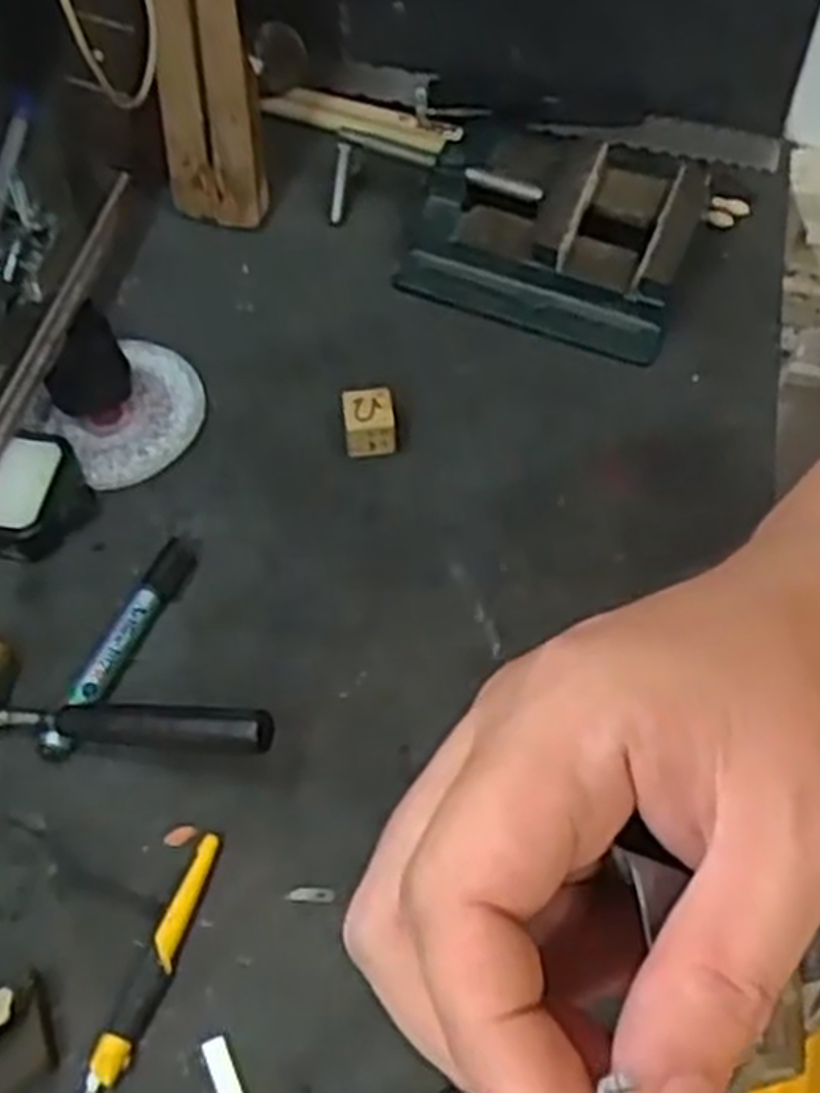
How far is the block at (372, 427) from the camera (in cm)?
72.8
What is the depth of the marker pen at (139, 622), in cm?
65.8
